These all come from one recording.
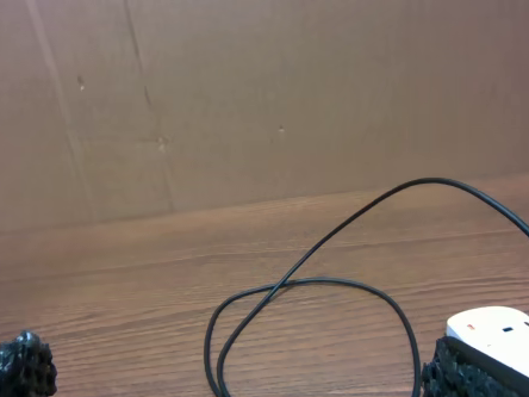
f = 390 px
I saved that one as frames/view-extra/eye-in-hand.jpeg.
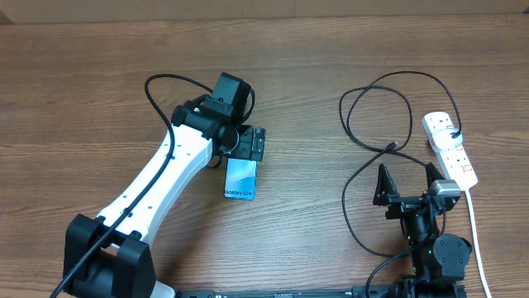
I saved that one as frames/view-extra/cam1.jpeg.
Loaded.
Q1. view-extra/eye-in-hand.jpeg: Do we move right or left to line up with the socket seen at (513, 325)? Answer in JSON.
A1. {"result": "right"}

